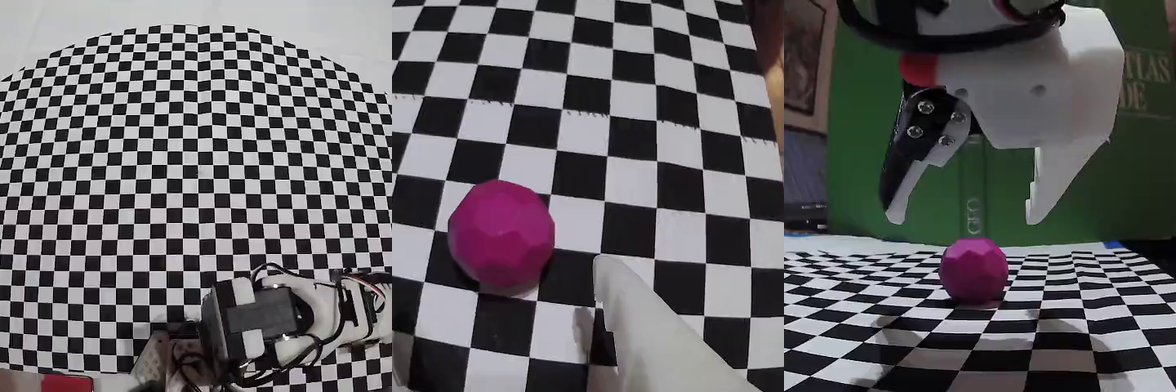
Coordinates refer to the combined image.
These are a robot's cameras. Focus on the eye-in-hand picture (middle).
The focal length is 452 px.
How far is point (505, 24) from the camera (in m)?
0.204
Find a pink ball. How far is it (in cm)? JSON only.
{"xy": [503, 233], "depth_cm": 12.6}
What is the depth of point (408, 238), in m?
0.156
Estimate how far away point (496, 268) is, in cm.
12.8
